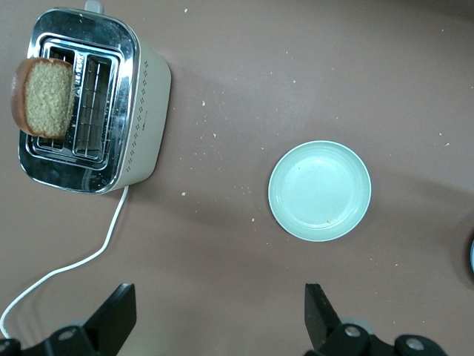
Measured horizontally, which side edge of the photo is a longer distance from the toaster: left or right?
Right

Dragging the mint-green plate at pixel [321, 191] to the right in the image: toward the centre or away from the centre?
Away from the centre

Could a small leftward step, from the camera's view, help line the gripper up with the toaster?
Yes

